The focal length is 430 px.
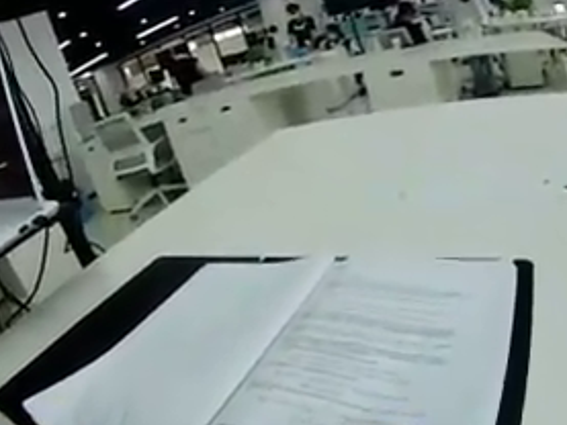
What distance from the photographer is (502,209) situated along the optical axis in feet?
1.504

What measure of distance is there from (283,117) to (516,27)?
3061 mm

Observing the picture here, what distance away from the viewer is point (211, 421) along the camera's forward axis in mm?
275

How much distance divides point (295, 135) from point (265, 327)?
80.3 centimetres

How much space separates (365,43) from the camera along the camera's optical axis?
209.50 inches

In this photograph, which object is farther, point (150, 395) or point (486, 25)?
point (486, 25)

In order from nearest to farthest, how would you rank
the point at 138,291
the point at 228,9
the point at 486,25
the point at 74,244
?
the point at 138,291 < the point at 74,244 < the point at 486,25 < the point at 228,9

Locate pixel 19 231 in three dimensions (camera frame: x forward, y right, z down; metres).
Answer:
(0.510, -0.356, 0.020)

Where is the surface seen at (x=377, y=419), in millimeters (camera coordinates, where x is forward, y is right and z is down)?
(240, 62, 124)

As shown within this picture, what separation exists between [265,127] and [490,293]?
262.6 cm

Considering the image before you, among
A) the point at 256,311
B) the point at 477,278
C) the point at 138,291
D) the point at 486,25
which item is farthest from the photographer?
the point at 486,25

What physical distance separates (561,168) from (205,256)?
0.513 m

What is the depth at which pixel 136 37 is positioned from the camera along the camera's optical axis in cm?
529.6

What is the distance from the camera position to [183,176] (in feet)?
10.959

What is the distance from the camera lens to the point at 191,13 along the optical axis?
5.466m

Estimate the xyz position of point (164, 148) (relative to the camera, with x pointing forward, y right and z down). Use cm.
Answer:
(328.2, -91.4, -51.7)

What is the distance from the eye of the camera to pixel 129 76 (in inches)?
205.00

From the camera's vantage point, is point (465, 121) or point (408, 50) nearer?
point (465, 121)

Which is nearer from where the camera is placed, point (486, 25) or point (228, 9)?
point (486, 25)

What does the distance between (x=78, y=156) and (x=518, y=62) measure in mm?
4655

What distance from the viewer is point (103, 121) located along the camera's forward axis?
10.761 ft

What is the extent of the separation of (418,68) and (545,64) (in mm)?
2991

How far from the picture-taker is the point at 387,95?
235.4cm
